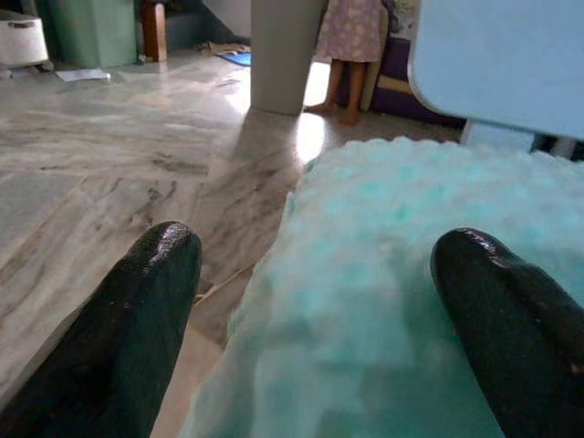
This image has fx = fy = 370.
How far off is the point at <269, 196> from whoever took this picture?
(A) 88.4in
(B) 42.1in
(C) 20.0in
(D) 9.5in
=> (B) 42.1in
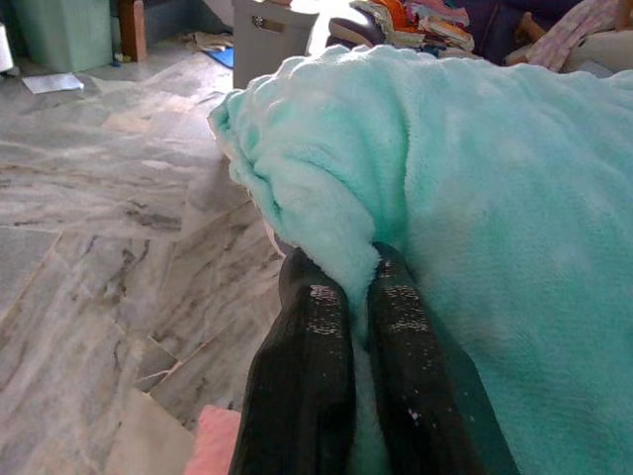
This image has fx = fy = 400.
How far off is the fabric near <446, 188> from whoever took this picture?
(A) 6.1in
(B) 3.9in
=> (B) 3.9in
